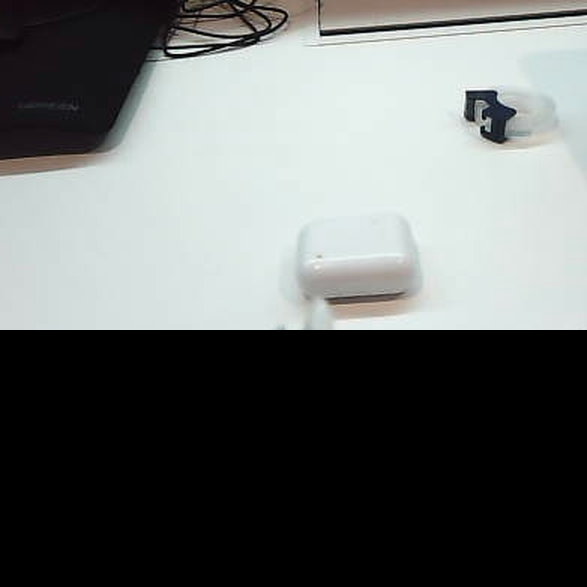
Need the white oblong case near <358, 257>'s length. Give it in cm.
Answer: 5.5
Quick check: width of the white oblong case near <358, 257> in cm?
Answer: 3.9
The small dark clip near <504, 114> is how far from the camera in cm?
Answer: 41.4
